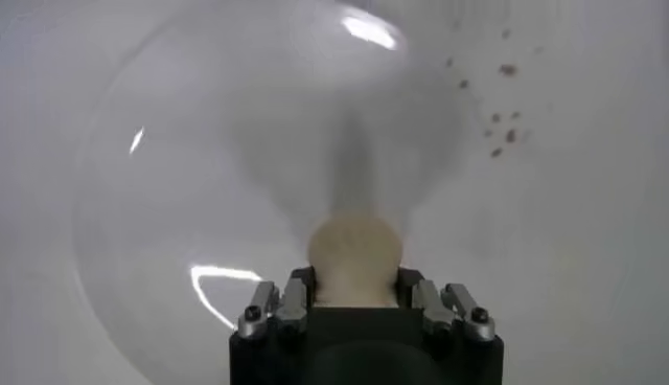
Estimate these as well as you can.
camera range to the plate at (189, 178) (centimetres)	27
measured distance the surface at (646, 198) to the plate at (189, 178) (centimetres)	39
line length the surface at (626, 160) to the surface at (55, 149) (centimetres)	47
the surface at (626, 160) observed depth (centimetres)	29
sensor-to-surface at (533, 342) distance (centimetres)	30
